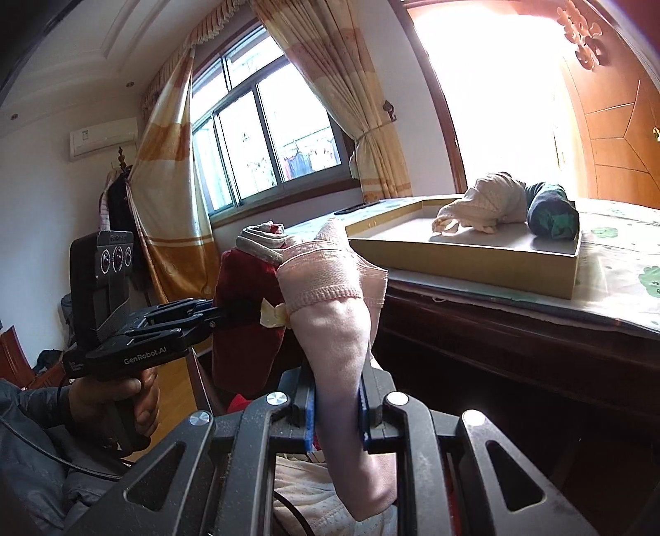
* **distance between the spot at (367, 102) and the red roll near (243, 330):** 53.5 in.
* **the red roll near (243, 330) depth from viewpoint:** 7.6 in.
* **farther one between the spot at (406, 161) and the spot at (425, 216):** The spot at (406, 161).
